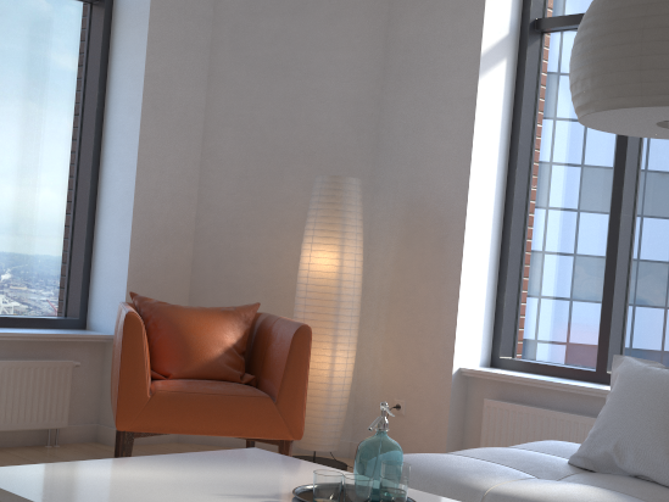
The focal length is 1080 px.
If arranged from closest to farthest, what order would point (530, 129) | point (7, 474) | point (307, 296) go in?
point (7, 474) → point (307, 296) → point (530, 129)

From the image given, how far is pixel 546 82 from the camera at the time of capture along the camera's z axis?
19.8 feet

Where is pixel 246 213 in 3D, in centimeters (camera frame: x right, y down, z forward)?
(-50, -21, 614)

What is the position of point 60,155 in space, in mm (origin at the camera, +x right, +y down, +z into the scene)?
(-1535, -537, 5966)

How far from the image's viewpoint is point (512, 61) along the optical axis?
598 centimetres

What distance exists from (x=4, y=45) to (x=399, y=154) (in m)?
2.22

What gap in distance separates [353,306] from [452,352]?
574 mm

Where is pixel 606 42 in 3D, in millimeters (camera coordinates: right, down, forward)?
(607, -468, 2506)

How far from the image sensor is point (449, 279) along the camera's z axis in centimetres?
579

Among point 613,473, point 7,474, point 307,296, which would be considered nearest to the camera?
point 7,474

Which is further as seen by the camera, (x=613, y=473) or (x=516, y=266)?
(x=516, y=266)

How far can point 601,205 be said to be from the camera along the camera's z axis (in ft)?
18.9

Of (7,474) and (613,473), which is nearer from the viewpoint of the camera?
(7,474)

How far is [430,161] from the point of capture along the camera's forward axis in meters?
5.93

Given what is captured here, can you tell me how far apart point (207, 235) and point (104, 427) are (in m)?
1.22

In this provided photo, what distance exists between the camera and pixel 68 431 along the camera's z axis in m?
5.70

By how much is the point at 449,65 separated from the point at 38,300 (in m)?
2.59

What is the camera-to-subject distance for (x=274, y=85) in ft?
20.2

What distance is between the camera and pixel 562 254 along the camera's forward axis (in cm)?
589

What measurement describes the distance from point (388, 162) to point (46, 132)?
1.91 metres

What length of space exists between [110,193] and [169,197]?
0.33m

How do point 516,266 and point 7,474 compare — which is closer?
point 7,474

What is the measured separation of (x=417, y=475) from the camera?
141 inches
